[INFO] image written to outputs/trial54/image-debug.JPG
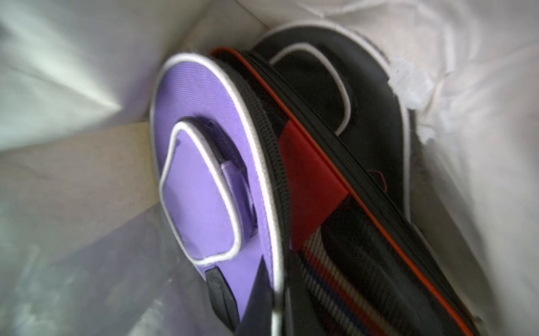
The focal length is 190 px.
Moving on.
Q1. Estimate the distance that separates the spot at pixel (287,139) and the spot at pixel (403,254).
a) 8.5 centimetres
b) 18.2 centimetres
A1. a) 8.5 centimetres

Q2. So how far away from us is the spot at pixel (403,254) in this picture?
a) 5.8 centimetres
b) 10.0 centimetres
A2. b) 10.0 centimetres

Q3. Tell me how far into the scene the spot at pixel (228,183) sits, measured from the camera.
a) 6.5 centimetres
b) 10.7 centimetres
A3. b) 10.7 centimetres

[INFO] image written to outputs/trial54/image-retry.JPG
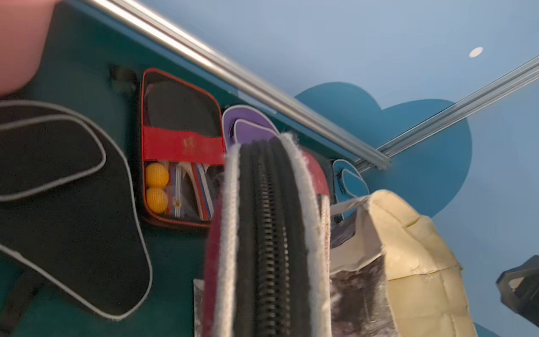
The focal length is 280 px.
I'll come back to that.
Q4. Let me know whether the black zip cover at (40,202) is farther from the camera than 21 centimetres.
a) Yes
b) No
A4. a) Yes

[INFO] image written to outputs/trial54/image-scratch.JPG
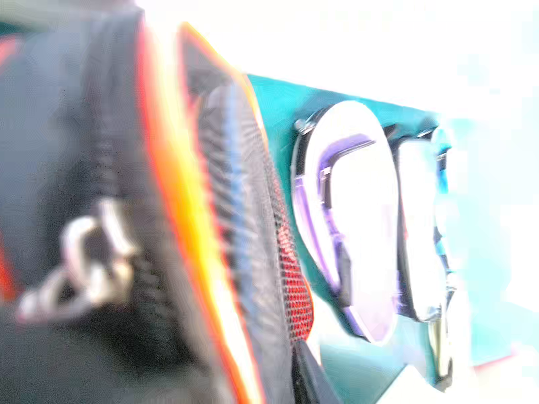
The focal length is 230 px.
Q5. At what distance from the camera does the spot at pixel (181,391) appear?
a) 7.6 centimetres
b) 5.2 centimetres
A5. b) 5.2 centimetres

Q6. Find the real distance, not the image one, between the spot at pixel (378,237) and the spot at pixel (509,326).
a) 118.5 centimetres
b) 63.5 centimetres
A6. b) 63.5 centimetres

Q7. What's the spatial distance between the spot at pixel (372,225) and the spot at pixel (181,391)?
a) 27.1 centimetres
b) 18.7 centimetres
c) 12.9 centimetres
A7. a) 27.1 centimetres

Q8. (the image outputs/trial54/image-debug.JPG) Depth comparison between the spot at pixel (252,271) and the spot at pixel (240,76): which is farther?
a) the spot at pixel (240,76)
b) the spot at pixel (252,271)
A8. b) the spot at pixel (252,271)

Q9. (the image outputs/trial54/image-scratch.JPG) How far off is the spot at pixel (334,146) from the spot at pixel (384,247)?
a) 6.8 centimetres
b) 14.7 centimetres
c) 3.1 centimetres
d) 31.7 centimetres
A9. b) 14.7 centimetres

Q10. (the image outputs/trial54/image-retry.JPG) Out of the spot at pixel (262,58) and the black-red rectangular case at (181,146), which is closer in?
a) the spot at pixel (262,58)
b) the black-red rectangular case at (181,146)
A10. b) the black-red rectangular case at (181,146)

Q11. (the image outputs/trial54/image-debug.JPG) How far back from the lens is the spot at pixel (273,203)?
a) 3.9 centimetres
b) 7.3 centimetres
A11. b) 7.3 centimetres

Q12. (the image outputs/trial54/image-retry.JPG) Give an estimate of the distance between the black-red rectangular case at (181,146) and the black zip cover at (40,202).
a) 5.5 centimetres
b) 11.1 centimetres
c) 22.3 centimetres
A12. c) 22.3 centimetres

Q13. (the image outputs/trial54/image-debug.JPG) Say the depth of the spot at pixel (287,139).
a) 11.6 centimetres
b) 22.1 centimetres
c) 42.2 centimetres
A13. a) 11.6 centimetres

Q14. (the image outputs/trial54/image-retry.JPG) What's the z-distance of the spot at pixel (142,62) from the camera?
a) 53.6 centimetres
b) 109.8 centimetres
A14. a) 53.6 centimetres

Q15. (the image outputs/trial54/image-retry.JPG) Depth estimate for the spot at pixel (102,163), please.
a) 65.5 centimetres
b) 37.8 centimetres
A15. b) 37.8 centimetres

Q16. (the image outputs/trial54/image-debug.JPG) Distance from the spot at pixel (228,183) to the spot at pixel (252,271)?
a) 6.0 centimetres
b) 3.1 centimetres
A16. a) 6.0 centimetres

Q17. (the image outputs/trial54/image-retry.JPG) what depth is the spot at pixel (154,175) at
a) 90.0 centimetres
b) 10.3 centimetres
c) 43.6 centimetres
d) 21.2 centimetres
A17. c) 43.6 centimetres

